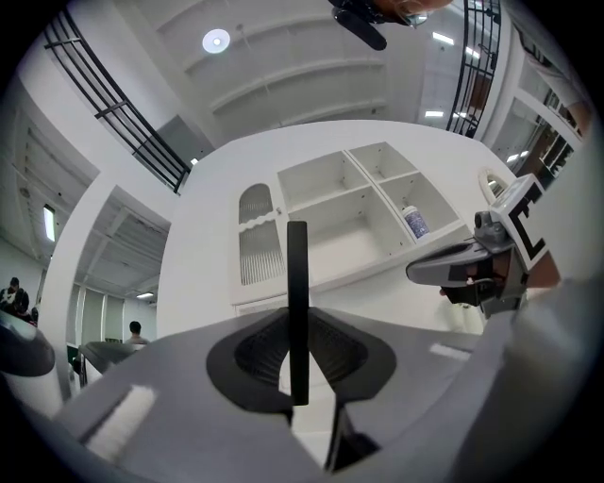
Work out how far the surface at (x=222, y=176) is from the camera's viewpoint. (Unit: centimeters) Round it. 145cm
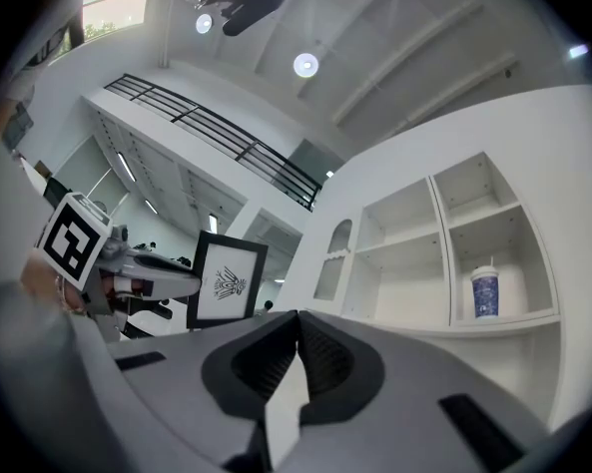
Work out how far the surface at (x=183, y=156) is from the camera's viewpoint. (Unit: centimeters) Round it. 174cm
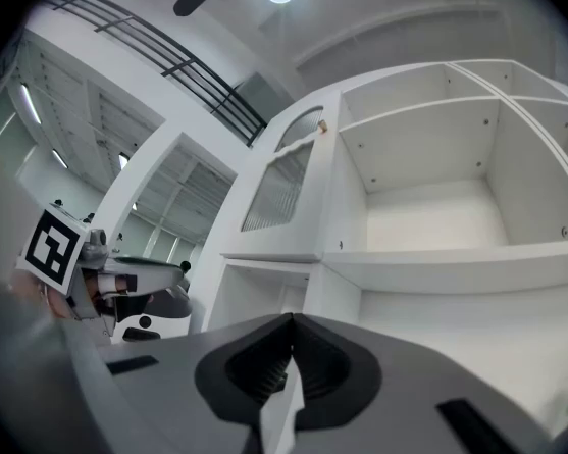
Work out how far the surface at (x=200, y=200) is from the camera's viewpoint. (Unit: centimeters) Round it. 285cm
